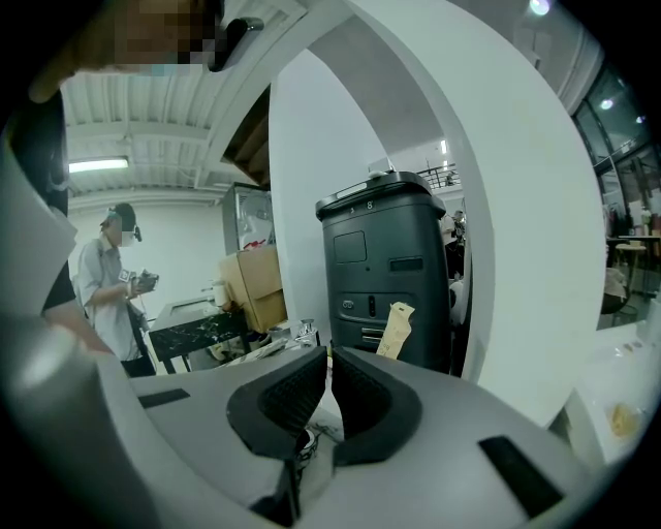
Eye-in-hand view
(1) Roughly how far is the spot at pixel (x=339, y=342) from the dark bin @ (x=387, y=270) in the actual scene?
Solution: Around 44.6 centimeters, point to point.
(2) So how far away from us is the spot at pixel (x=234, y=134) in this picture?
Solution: Its depth is about 139.7 centimeters.
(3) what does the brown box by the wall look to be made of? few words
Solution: Cardboard
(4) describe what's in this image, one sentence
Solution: A wide-angle gripper view of an indoor space with white walls, showing a dark lidded bin straight ahead with a tan piece of something against its front, a brown box beside a dark table, and a person in a cap on the left holding something.
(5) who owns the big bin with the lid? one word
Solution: Unknown
